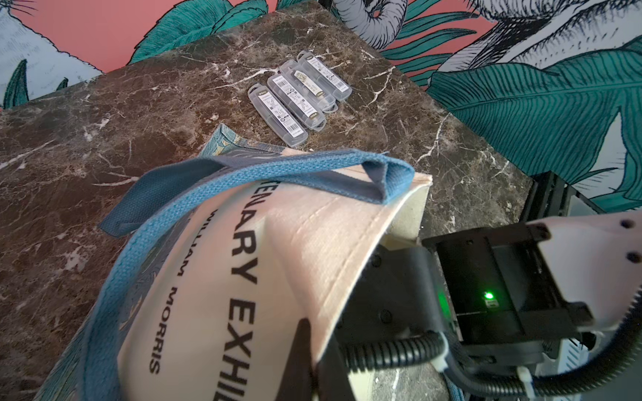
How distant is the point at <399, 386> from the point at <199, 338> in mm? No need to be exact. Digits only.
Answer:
321
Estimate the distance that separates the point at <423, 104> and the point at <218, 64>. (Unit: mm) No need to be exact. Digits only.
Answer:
470
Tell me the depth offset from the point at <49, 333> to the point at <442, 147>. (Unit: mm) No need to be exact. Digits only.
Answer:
296
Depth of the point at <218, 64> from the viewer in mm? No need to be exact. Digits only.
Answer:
479
